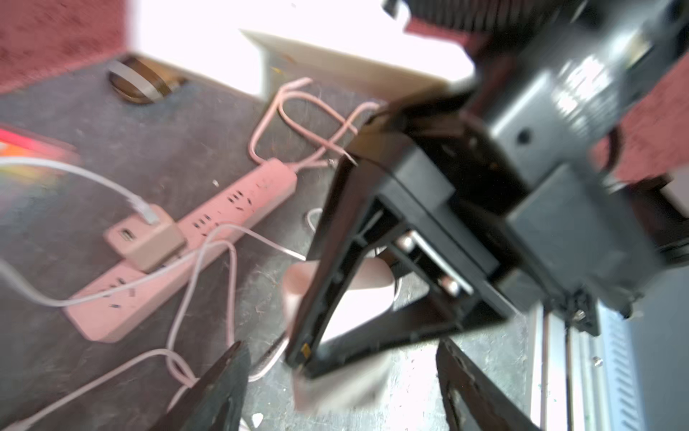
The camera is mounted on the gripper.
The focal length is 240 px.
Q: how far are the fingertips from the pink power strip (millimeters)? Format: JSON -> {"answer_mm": 215}
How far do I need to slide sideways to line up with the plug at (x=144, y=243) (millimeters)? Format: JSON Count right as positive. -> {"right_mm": -153}
